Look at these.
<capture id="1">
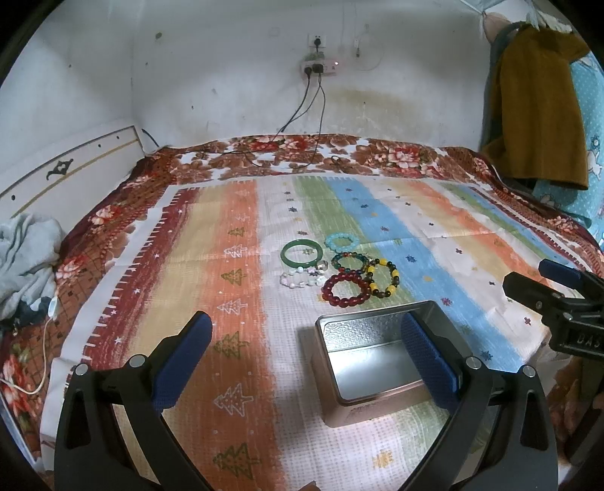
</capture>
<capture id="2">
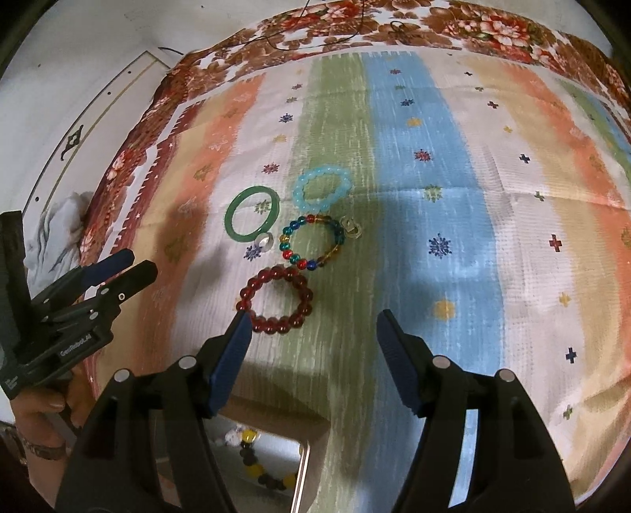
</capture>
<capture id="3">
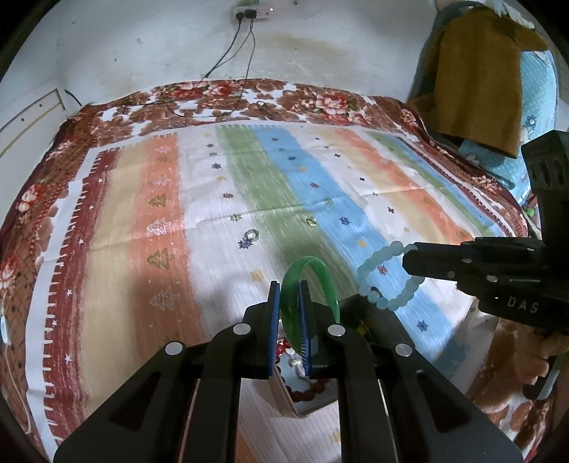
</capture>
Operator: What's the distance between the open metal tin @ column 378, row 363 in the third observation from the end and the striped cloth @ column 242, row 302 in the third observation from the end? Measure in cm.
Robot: 19.7 cm
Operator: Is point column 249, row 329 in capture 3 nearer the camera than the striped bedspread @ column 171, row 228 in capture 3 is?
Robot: yes
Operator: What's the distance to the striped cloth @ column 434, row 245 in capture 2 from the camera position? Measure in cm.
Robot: 20.3 cm
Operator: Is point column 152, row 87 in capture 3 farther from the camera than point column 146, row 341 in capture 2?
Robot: yes
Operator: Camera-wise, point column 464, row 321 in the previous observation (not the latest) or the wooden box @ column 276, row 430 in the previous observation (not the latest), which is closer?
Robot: the wooden box @ column 276, row 430 in the previous observation (not the latest)
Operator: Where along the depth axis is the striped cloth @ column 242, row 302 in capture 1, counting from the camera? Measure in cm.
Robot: 31.2 cm
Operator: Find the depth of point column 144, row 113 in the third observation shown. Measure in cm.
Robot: 59.2 cm
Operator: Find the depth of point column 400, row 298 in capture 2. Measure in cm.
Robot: 19.5 cm
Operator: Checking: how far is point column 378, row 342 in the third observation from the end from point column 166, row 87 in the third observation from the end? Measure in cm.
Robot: 135.7 cm
